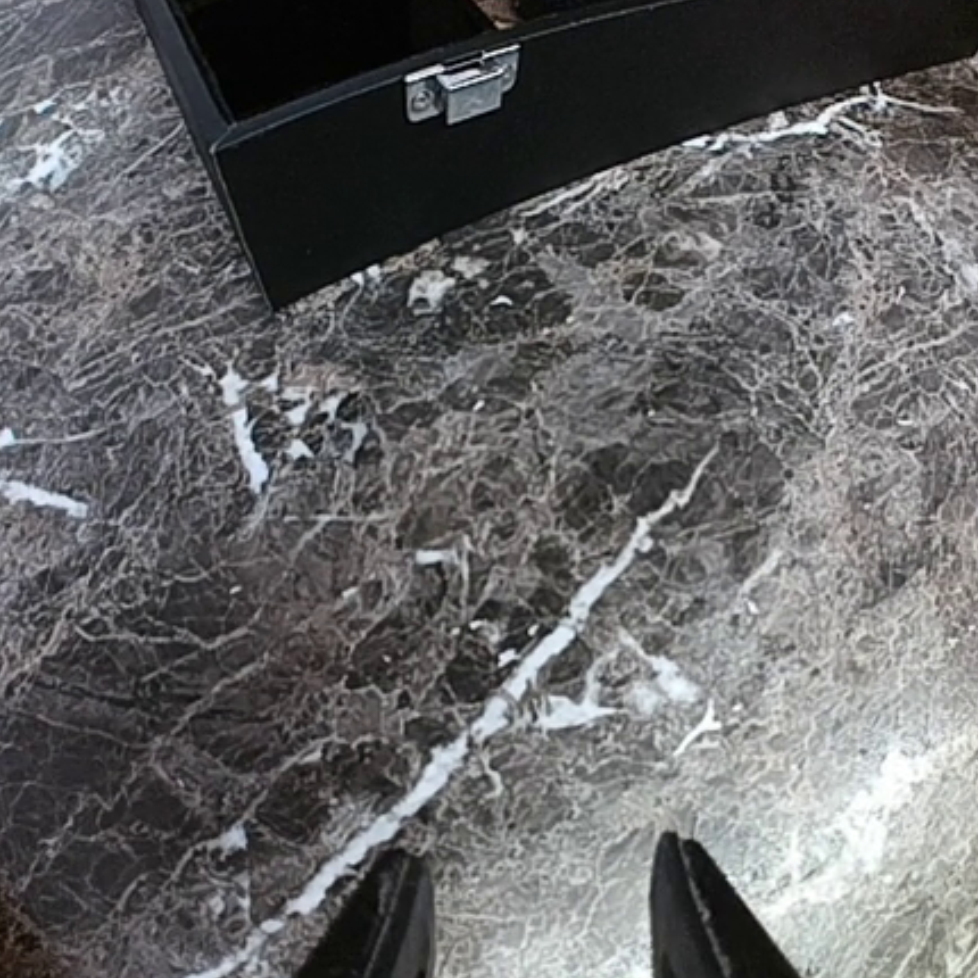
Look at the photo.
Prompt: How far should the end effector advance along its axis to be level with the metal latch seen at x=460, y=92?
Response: About 138 millimeters.

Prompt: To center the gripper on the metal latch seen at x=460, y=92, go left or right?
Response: Left.

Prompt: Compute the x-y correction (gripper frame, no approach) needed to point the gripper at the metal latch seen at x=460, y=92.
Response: 18 millimeters to the left and 96 millimeters up.

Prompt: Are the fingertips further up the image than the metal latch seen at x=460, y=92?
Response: No.

